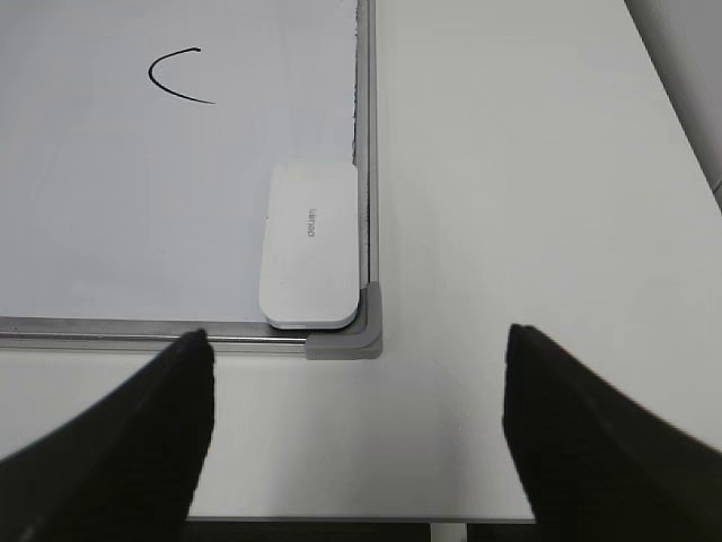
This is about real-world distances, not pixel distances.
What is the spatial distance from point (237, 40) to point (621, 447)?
1.696 ft

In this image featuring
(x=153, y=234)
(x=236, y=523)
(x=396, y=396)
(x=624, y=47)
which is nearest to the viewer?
(x=236, y=523)

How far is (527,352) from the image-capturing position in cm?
10.6

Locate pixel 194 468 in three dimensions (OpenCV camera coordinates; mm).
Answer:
(-32, 42, 107)

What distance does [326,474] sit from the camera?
0.307 metres

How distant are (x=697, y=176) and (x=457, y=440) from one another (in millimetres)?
296

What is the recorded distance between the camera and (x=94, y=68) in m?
0.488

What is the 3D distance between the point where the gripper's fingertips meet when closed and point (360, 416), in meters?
0.217

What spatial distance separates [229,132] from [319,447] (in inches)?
10.25

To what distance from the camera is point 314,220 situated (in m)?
0.380

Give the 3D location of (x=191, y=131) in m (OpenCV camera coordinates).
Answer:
(-0.139, -0.096, 0.448)

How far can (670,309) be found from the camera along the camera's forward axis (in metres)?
0.374

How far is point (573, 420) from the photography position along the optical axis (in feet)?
0.293

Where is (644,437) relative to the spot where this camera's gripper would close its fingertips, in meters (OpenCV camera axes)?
(0.041, 0.001, -0.042)

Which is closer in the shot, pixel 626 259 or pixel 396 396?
pixel 396 396

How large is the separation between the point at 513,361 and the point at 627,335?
28.6cm

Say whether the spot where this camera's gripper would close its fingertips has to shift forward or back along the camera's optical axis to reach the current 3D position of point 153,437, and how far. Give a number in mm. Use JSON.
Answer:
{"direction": "back", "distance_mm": 34}

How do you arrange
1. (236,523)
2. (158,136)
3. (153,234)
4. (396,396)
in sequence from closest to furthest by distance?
1. (236,523)
2. (396,396)
3. (153,234)
4. (158,136)

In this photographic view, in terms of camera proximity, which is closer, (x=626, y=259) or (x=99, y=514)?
(x=99, y=514)

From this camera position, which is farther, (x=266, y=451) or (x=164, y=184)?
(x=164, y=184)

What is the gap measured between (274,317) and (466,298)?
5.13 inches

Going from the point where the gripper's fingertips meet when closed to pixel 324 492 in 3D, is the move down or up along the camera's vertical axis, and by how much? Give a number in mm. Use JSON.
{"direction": "down", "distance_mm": 106}

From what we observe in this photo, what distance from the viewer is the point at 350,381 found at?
0.338 meters

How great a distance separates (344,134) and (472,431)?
0.247 metres

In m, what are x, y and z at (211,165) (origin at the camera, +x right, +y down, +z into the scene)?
(-0.117, -0.066, 0.428)

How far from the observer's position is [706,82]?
47.0 cm

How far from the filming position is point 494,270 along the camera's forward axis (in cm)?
38.8
